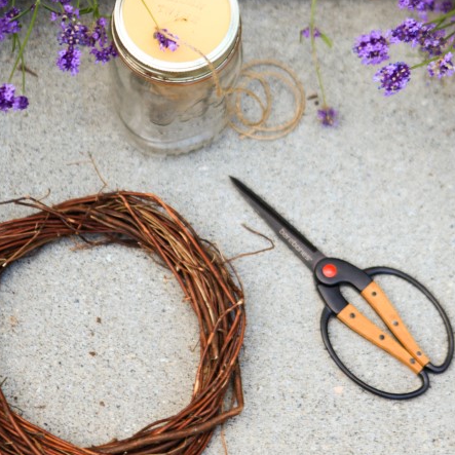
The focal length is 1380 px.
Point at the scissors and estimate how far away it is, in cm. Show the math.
Pixel: (347, 311)
Edges: (230, 176), (429, 383)
Span in the image = √((429 − 230)² + (383 − 176)²) = 287 px
Actual span ≈ 20.1 cm
Distance from the camera = focal length × actual span / span in the image = 1380 × 20.1 / 287 = 96.6 cm
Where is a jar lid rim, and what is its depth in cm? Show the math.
Pixel: (163, 63)
Edges: (114, 26), (239, 22)
Span in the image = √((239 − 114)² + (26 − 22)²) = 125 px
Actual span ≈ 8.4 cm
Distance from the camera = focal length × actual span / span in the image = 1380 × 8.4 / 125 = 92.7 cm
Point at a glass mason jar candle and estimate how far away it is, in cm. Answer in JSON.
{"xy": [184, 70], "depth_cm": 92.0}
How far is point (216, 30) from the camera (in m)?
0.937
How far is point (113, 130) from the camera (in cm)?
102.1
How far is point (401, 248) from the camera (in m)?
0.995
